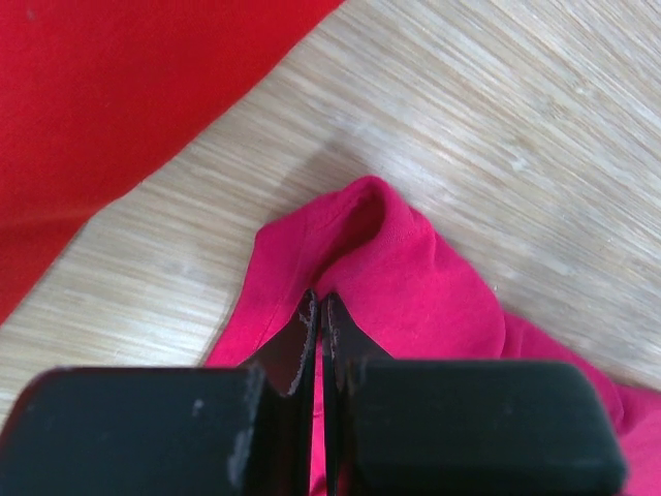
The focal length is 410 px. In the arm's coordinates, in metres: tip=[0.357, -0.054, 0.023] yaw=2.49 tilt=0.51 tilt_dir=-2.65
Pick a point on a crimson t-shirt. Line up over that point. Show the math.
Crimson t-shirt: at (413, 280)
Spot straight below the gripper: (316, 286)
Error right in the image ≈ 0.037 m
Error up in the image ≈ 0.002 m
Image right, in the arm's axes = (cos(yaw), sin(yaw)) = (cos(2.49), sin(2.49)) = (-0.795, 0.606)
Image up, in the arm's axes = (-sin(yaw), cos(yaw)) = (-0.606, -0.795)
Move = error right · image right + error up · image up = 0.037 · (-0.795, 0.606) + 0.002 · (-0.606, -0.795) = (-0.031, 0.021) m
Goal = tip + move = (0.357, -0.054) + (-0.031, 0.021) = (0.326, -0.033) m
Distance to move = √((-0.031)² + 0.021²) = 0.037 m
Lined up before moving (within 0.02 m)? 0.037 ≥ 0.02, so no
